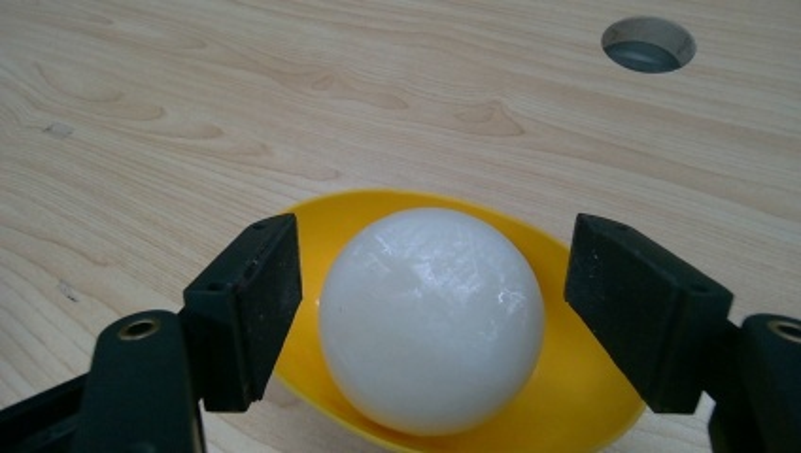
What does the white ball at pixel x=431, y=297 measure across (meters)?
0.064
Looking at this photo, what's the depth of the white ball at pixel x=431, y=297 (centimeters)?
11.3
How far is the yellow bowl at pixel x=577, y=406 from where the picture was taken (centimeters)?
11.5
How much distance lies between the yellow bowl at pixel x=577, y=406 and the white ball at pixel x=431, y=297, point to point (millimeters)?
52
